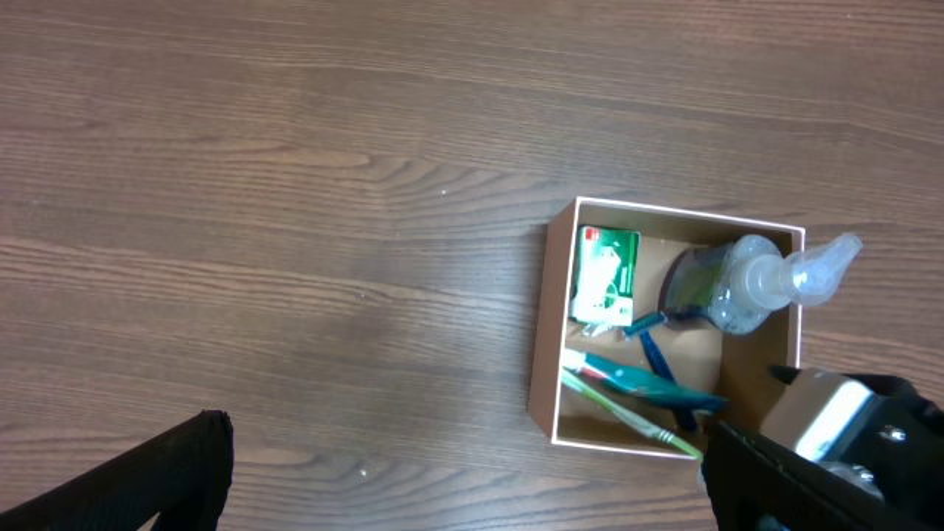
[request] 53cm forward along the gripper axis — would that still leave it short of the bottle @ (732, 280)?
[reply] nope
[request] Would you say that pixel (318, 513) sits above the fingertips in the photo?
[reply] Nope.
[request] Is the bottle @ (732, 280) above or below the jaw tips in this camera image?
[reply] In the camera image, the bottle @ (732, 280) is above the jaw tips.
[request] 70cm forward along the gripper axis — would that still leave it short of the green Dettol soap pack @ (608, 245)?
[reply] nope
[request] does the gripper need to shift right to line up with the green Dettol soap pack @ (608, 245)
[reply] yep
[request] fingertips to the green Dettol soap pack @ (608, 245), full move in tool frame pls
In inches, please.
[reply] Go 4.8in to the right, 4.0in down and 13.0in forward.
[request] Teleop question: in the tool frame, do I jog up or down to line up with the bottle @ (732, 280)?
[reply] For pointing at the bottle @ (732, 280), the required vertical shift in the end effector's frame is down.
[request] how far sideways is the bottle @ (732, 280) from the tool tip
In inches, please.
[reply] About 7.6in to the right, I think.
